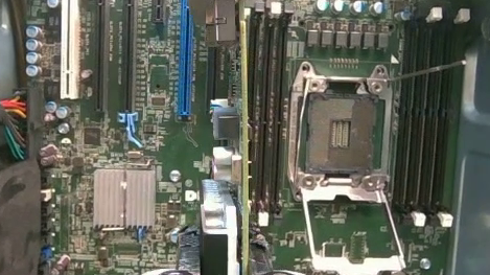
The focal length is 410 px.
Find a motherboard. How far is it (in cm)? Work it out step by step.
Location: (353, 5)
Endpoints: (45, 105), (456, 110)
Apparent size = √((456 - 45)² + (110 - 105)²) = 411 px
Physical size ≈ 30.4 cm
Distance from the camera = focal length · physical size / apparent size = 410 · 30.4 / 411 = 30.3 cm
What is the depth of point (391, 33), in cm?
30.1
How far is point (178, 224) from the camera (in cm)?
31.0
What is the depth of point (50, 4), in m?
0.286
